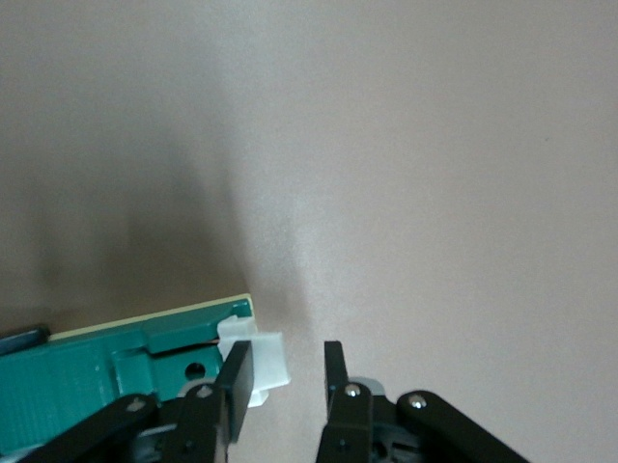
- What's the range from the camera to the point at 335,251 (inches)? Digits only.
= 8.9
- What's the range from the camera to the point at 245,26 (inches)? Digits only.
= 8.5
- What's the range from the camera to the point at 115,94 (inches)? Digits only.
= 7.9
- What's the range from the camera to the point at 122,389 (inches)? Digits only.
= 6.8
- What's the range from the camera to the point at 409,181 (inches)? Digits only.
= 9.3
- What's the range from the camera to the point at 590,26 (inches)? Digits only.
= 10.5
